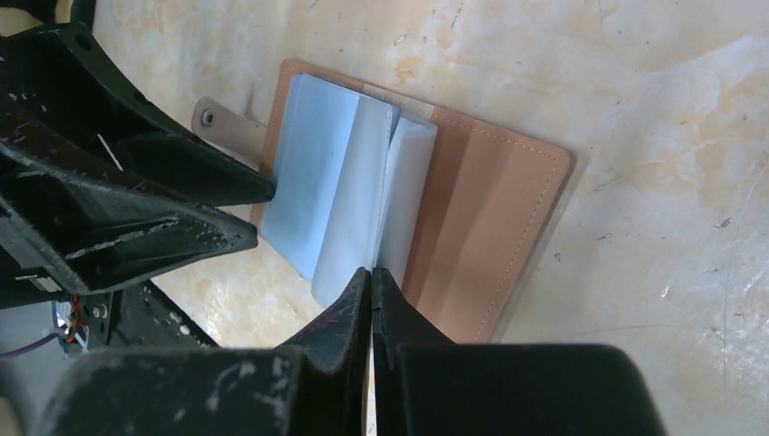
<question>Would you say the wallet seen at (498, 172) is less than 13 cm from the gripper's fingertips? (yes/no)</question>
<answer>yes</answer>
